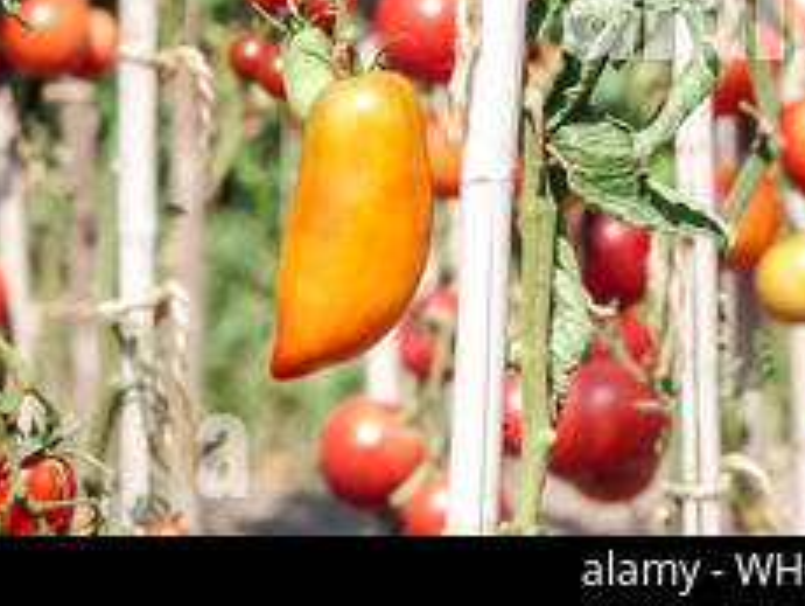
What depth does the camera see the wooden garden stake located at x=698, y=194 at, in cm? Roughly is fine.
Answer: 163 cm
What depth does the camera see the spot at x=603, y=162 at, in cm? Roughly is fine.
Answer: 133 cm
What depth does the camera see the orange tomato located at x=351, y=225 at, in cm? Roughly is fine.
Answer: 125 cm
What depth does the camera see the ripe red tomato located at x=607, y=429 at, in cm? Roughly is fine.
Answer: 173 cm
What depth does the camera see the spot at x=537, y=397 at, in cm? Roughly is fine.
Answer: 131 cm
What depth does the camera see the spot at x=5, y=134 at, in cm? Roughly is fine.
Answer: 216 cm
